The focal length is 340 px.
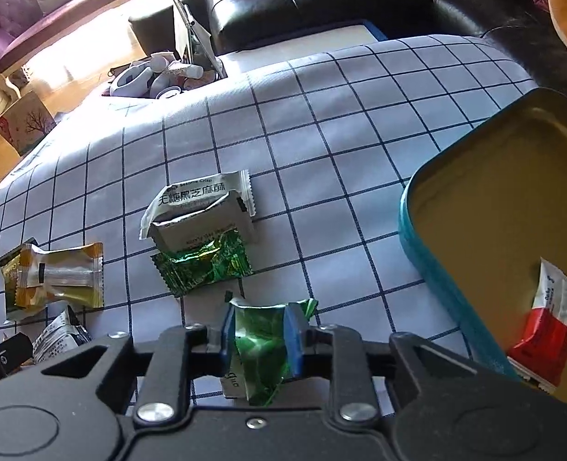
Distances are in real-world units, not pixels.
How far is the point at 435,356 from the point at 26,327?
0.29 meters

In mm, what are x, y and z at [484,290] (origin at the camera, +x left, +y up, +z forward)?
(-124, -36, 184)

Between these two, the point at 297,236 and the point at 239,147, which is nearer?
the point at 297,236

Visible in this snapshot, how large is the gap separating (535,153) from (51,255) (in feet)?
1.26

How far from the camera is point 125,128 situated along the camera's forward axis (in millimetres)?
283

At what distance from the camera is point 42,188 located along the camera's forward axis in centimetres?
27.6

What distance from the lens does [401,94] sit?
0.26m

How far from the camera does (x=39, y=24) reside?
155.7cm

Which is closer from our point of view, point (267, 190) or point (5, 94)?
point (267, 190)

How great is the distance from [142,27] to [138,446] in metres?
1.70

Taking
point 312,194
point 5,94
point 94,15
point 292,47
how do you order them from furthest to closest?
1. point 5,94
2. point 94,15
3. point 292,47
4. point 312,194

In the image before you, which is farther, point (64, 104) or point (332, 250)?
point (64, 104)

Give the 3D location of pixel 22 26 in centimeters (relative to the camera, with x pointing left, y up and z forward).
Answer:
(187.3, 150.9, 164.3)

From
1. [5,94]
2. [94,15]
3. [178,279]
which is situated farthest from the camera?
[5,94]

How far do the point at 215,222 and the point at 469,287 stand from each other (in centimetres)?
16.3

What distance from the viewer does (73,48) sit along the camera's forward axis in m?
2.02

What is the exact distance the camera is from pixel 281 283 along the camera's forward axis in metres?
0.21

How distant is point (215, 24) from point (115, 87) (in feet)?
1.73

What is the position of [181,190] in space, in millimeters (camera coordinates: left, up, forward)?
(68, 27, 223)

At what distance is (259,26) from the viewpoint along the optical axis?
0.89 m

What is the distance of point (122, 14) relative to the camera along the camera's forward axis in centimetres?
194.0

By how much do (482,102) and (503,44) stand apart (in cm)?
69.9

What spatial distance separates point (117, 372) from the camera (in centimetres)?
7.0
